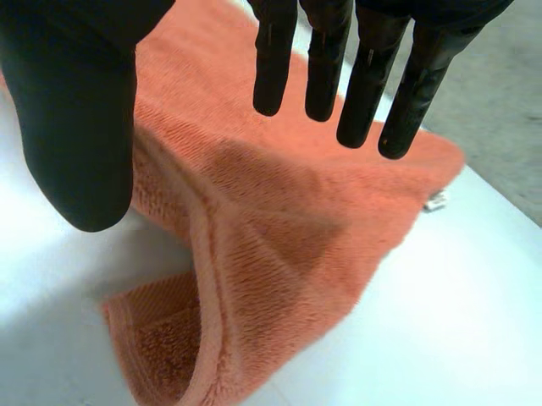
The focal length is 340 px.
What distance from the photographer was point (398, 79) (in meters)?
0.566

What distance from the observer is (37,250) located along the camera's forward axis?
13.4cm

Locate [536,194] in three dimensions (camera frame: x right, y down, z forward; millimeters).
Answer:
(423, -8, 520)

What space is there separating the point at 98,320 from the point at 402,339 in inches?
6.56

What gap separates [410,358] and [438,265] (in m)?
0.109

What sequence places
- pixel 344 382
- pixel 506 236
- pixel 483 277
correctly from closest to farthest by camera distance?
pixel 344 382
pixel 483 277
pixel 506 236

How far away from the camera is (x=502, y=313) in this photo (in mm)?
277

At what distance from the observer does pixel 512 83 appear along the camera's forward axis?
0.488 m

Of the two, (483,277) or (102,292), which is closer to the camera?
(102,292)

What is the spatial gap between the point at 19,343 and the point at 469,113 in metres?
0.614

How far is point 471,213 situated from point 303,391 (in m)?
0.349

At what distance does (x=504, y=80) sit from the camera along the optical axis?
1.617ft

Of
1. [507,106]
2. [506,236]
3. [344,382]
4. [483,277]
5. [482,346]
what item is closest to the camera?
[344,382]

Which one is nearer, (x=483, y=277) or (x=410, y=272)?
(x=410, y=272)

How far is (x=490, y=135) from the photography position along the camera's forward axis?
1.724 ft

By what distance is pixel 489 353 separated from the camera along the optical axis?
232 millimetres

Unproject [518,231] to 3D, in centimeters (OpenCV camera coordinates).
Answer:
(34.6, 4.3, 45.6)

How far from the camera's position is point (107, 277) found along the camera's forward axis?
0.462 feet

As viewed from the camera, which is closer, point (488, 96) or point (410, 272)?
point (410, 272)

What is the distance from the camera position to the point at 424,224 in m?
0.315

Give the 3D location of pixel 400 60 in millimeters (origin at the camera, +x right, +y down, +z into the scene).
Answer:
(222, -235, 556)

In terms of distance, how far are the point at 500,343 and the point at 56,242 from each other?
296 millimetres

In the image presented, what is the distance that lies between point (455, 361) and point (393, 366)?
57 millimetres
